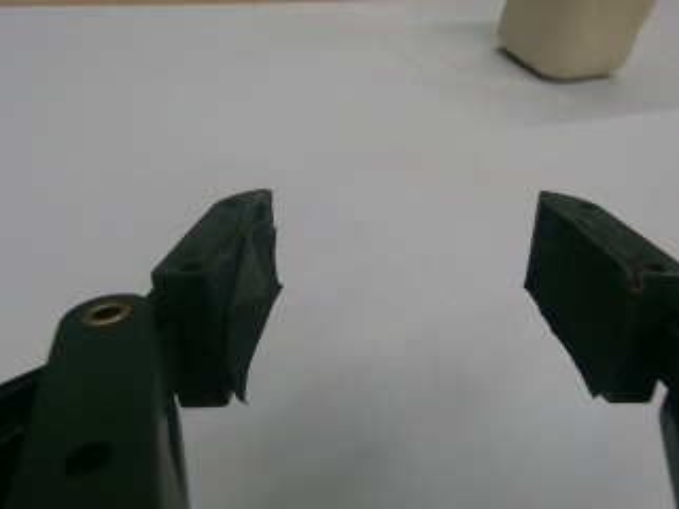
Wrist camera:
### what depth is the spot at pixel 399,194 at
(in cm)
It's about 21.7 cm away.

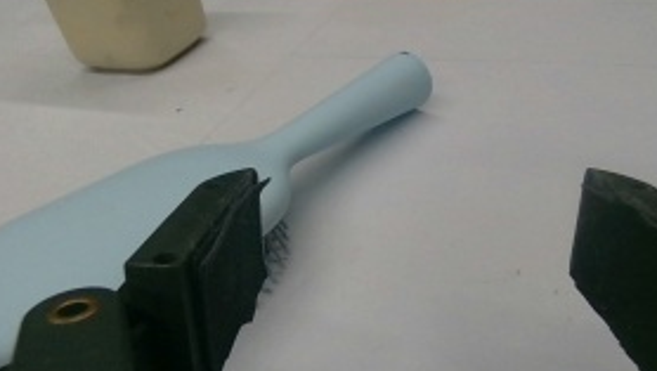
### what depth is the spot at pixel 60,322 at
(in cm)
It's about 6.7 cm away.

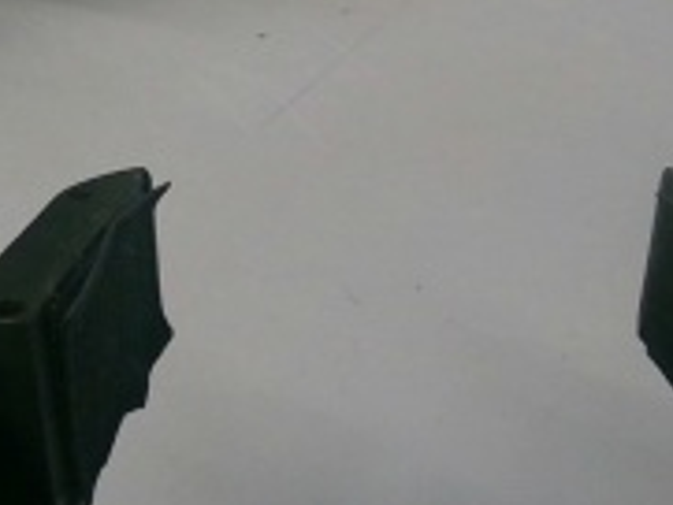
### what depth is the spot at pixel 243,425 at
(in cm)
It's about 16.7 cm away.

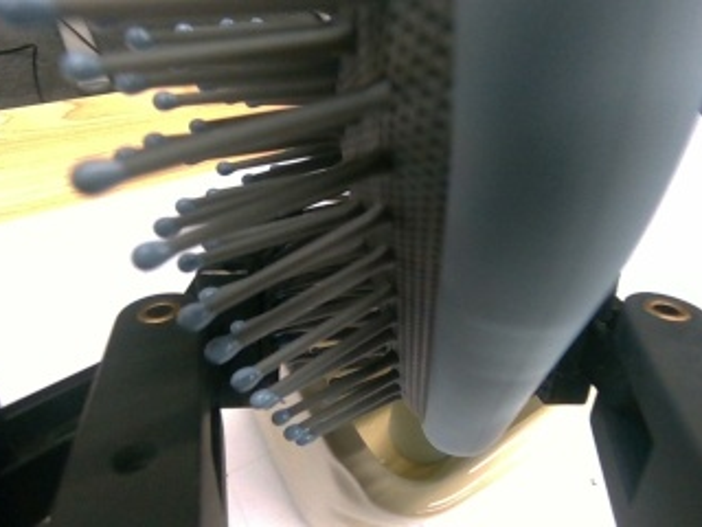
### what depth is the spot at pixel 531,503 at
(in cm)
It's about 20.9 cm away.

